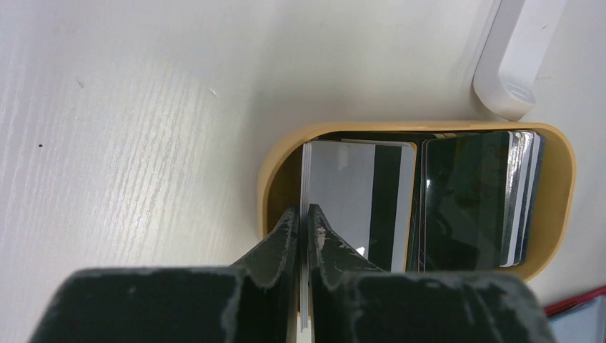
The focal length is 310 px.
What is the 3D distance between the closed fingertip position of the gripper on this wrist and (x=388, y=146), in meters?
0.053

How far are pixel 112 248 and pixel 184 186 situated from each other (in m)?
0.051

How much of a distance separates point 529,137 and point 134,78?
21.8 centimetres

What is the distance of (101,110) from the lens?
0.503 ft

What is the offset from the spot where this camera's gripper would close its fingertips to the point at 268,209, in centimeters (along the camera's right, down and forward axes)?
(-1.8, 0.0, 0.9)

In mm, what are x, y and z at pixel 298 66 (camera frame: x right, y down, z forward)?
(-5, -59, 173)

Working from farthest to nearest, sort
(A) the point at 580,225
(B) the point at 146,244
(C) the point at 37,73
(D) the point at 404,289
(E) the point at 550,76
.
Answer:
(A) the point at 580,225 > (E) the point at 550,76 > (B) the point at 146,244 > (C) the point at 37,73 > (D) the point at 404,289

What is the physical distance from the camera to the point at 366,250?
0.164 meters

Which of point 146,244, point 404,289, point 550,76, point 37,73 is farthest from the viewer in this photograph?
point 550,76

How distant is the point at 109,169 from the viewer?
0.160m

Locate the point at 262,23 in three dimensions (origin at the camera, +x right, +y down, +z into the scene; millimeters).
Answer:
(-24, -79, 163)

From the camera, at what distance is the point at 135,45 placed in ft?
0.495

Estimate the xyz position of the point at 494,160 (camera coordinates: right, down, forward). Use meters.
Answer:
(0.106, -0.007, 0.173)

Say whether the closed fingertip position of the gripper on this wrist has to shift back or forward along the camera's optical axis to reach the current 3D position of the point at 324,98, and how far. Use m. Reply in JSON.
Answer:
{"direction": "forward", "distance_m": 0.031}

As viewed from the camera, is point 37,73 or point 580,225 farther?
point 580,225

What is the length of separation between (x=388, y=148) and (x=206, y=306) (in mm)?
137

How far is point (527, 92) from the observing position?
0.618 feet

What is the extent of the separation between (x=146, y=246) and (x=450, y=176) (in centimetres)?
17.3

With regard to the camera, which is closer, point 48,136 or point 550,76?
point 48,136

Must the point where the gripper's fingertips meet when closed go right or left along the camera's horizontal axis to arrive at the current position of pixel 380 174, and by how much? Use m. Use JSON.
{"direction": "right", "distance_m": 0.039}

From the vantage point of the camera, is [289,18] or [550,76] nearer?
[289,18]

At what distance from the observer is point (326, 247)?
91mm

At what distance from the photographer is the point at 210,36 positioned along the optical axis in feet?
0.520

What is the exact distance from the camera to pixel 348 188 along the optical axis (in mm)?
155

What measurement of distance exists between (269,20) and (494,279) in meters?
0.166

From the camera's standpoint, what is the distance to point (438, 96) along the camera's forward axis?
198 mm

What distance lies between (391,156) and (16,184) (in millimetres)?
186
